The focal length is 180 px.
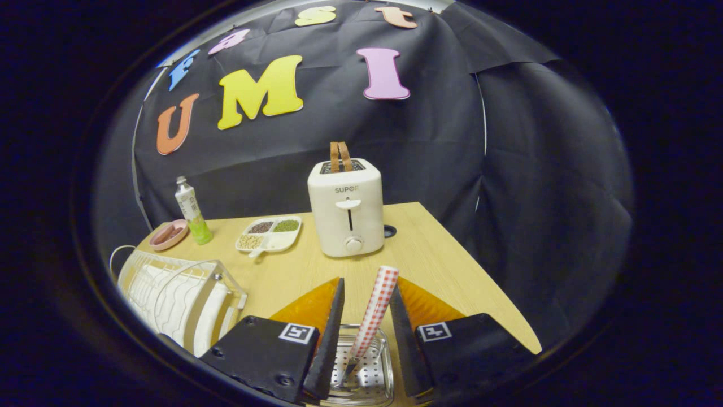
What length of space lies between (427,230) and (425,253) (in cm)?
10.1

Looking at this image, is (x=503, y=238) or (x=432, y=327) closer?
(x=432, y=327)

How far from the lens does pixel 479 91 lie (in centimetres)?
47.8

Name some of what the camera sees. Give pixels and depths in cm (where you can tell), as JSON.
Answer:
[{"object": "spoon", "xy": [372, 314], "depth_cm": 10.5}, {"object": "small pink dish", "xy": [168, 234]}, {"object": "cream toaster", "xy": [346, 207], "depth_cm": 26.7}, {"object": "table", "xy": [440, 265], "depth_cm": 29.6}, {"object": "white divided tray", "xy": [269, 234], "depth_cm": 39.4}, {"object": "white plate", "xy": [210, 325]}]

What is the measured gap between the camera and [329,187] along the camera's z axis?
26.6 centimetres

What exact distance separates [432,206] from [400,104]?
453mm

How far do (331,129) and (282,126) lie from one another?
0.169m

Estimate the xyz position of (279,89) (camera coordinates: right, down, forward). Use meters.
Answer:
(-0.299, -0.468, 0.433)

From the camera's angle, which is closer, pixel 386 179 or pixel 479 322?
pixel 479 322

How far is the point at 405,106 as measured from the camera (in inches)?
20.52

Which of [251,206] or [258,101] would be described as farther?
[251,206]

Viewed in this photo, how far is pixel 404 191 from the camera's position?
25.23 inches

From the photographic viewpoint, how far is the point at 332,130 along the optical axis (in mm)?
529

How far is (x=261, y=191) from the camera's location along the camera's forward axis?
56.9cm

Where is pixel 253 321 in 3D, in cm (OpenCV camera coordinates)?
(-5.8, 6.6, 6.0)

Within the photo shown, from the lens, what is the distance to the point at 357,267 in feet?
1.011

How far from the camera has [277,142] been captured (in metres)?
0.515

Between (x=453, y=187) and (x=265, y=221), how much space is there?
67.5cm
